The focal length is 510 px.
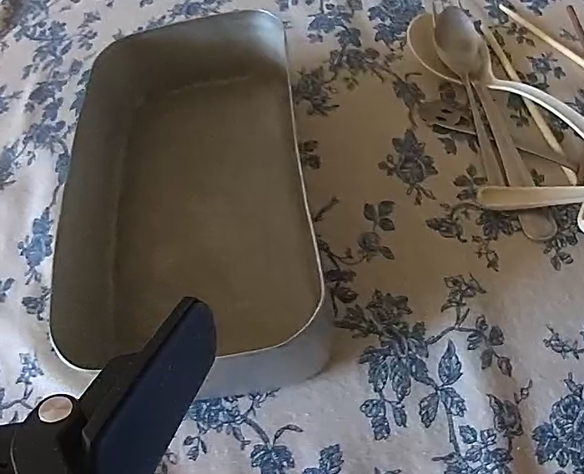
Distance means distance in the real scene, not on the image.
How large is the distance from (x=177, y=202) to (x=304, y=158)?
7.9 cm

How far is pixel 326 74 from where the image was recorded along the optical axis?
0.33 m

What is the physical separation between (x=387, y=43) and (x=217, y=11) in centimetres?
15.0

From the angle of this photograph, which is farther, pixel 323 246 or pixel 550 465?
pixel 323 246

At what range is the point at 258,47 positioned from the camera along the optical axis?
0.31 metres

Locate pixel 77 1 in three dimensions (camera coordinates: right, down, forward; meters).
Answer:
(-0.227, -0.217, 0.441)

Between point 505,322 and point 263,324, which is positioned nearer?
point 505,322

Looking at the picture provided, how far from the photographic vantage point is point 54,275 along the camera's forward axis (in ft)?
0.71

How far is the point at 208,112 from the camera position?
1.071 feet

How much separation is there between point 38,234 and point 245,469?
0.19 meters

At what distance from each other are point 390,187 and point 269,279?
83 millimetres

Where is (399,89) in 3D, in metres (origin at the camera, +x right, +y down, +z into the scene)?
(0.067, -0.094, 0.314)

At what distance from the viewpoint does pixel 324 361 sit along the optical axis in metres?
0.23

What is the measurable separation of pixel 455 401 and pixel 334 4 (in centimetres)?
30.1

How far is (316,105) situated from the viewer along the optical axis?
0.32m

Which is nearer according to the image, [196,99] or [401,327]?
[401,327]

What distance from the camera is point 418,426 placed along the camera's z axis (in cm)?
21.2

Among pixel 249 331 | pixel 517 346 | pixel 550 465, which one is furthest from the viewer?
pixel 249 331

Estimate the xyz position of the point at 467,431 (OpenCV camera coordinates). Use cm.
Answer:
(7.2, 8.8, 20.5)

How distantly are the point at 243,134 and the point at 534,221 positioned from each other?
7.03 inches

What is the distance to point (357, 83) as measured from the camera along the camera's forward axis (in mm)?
321

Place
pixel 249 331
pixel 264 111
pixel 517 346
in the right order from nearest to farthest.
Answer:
1. pixel 517 346
2. pixel 249 331
3. pixel 264 111

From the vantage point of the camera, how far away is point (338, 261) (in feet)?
0.85
